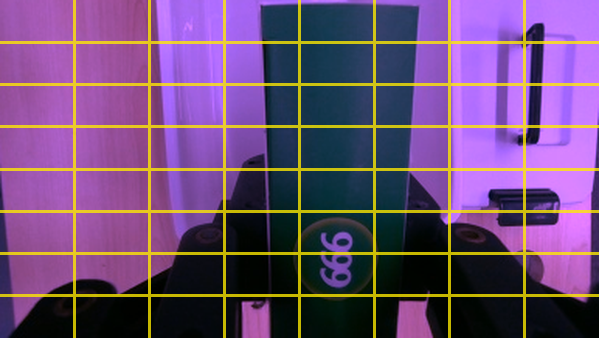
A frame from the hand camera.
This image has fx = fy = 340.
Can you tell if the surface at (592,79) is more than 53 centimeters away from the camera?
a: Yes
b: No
b
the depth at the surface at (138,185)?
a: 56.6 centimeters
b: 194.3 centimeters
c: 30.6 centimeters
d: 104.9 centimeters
c
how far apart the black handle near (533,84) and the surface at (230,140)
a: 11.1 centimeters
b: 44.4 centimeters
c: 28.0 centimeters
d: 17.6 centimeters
c
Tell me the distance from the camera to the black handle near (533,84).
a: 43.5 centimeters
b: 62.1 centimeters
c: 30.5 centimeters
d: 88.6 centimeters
c
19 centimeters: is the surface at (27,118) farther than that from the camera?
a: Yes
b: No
a
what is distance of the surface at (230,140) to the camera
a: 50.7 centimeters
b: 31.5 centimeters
b
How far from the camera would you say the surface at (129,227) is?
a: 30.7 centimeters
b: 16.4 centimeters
a
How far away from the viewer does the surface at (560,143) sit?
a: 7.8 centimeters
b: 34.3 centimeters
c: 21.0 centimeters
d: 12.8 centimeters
b
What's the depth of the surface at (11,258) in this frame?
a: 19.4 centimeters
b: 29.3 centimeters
b
